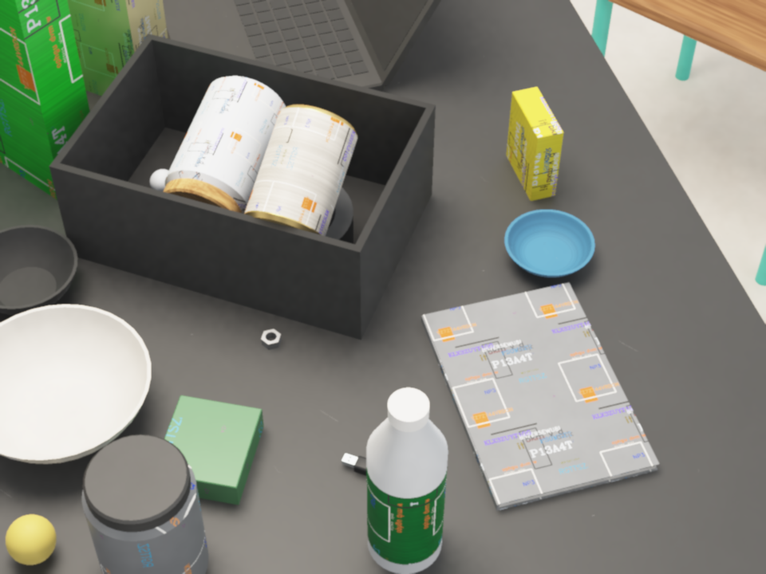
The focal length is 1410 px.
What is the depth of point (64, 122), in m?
1.35
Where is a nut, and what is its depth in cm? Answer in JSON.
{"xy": [270, 335], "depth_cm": 129.7}
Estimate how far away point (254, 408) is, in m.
1.22
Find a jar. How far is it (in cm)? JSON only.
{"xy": [226, 144], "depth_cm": 128.1}
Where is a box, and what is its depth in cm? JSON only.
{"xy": [216, 444], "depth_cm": 119.0}
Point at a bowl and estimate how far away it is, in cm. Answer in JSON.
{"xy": [549, 243], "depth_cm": 137.4}
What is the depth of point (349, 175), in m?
1.44
